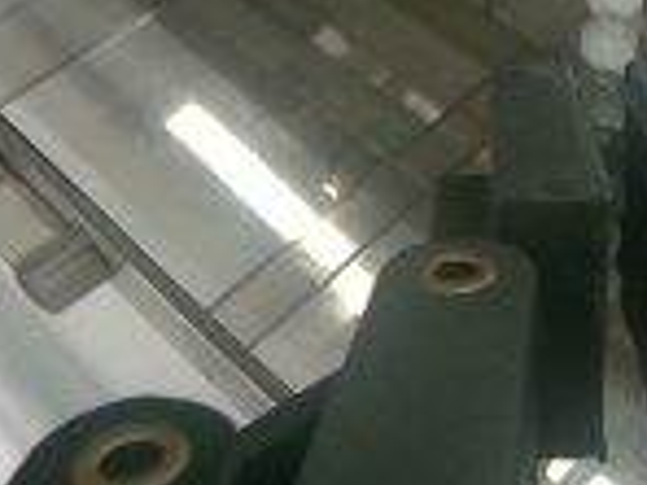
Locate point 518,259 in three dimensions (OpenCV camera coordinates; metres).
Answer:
(0.016, 0.001, 0.075)

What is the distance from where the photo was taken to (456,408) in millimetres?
62

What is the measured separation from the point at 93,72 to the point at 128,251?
10.9 centimetres

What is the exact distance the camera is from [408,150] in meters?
0.22

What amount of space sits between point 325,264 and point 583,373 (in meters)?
0.13

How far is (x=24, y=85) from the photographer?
0.24m

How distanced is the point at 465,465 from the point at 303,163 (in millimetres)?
167

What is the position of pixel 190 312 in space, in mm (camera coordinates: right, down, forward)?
(-17, 9, 138)

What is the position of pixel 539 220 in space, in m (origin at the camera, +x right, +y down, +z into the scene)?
(0.018, -0.002, 0.079)

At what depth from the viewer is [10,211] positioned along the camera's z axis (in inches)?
6.21

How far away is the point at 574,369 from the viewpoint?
82 mm

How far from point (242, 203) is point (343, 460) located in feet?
0.52

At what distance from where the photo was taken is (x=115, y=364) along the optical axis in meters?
0.20

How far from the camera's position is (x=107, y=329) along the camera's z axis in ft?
0.66

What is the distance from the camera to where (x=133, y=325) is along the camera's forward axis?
0.20 meters

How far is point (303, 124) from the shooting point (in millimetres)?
226

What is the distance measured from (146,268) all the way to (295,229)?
7.3 cm
